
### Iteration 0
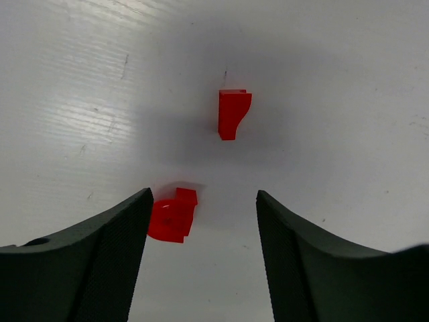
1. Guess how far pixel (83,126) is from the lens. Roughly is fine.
175 mm, roughly.

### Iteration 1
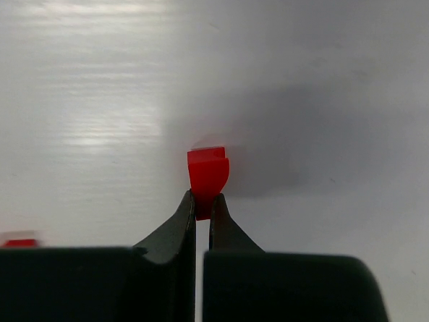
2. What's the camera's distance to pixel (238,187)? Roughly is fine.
Its depth is about 155 mm.
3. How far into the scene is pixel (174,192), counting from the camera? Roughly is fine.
Around 155 mm.

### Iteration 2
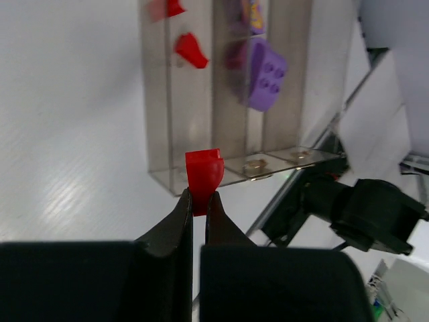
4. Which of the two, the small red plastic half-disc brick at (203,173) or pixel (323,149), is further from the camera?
Pixel (323,149) sits farther back.
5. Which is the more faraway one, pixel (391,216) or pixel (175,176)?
Pixel (391,216) is more distant.
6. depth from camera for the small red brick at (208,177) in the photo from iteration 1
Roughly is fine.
About 135 mm.
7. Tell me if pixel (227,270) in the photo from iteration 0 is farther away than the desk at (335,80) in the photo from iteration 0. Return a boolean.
True
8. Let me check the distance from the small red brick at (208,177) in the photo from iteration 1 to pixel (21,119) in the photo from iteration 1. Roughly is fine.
Best guess: 93 mm.
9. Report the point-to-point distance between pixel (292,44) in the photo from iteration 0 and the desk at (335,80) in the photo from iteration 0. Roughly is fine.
Best guess: 43 mm.
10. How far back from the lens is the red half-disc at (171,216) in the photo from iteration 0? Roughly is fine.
Its depth is about 200 mm.
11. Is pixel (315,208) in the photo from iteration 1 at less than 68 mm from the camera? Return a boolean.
False
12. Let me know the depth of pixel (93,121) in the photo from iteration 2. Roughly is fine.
It's roughly 230 mm from the lens.
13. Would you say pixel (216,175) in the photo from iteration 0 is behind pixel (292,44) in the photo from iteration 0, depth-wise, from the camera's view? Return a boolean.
True
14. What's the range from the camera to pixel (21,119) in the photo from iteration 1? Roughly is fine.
That's 135 mm.
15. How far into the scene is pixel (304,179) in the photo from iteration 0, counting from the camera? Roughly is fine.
Maybe 220 mm.
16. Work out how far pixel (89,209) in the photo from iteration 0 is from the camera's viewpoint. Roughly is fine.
I'd estimate 203 mm.
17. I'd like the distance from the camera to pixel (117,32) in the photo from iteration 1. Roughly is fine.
Depth: 119 mm.
